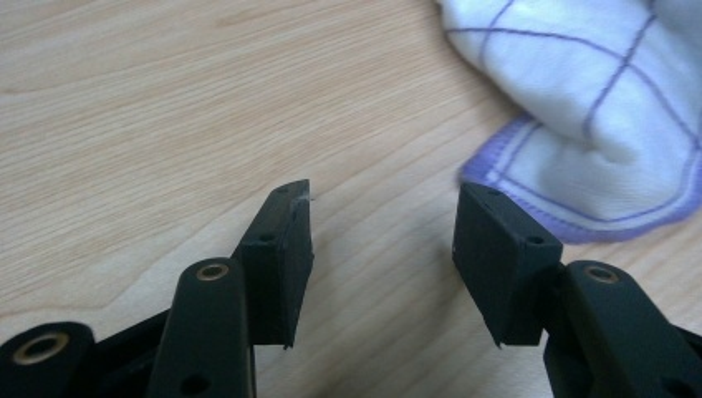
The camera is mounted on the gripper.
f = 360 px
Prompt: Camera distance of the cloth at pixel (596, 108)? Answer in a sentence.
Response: It's roughly 100mm from the lens.

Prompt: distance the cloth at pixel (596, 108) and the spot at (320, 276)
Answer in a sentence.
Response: They're about 92mm apart.

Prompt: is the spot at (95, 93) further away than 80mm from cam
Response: Yes.

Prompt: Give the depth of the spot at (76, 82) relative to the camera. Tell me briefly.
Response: Somewhere near 150mm.

